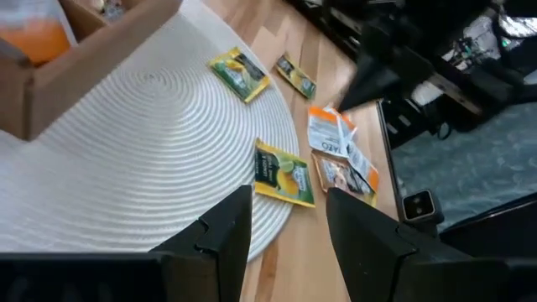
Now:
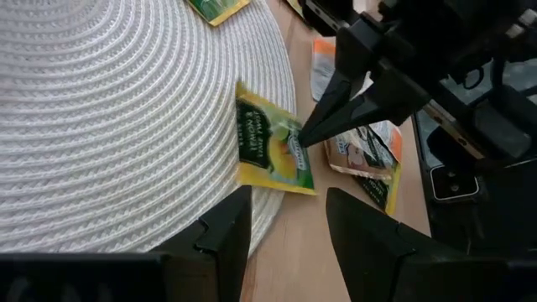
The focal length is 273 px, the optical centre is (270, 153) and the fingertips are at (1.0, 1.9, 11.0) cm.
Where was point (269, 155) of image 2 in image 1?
[277, 180]
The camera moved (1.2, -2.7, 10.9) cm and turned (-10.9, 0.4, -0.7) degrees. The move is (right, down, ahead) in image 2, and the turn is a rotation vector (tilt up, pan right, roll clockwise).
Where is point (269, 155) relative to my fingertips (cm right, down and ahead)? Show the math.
Match in image 1: (277, 180)
Lens distortion: small
Without the rotation = (277, 180) rotated by (10.9, -0.4, 0.7) degrees = (275, 128)
Shift in y = 128 - 155 = -27 px
Pixels from centre = 128 - 153 = -25 px
Depth = (focal length · move down - pixels from centre · move ahead) / shift = (273 · (-2.7) - (-25) · 10.9) / (-27) = (-737.1 - (-272.5)) / (-27) = -464.6 / (-27) = 17.2 cm
Right of the camera = (x - centre x) · depth / focal length = (269 - 270) · 17.2 / 273 = -0.1 cm
Down from the camera = (y - centre y) · depth / focal length = (155 - 153) · 17.2 / 273 = 0.1 cm
Offset = (right, down, depth) - fingertips = (-0.1, 0.1, 17.2) - (1.0, 1.9, 11.0) = (-1.1, -1.8, 6.2) cm
Between the fingers? no
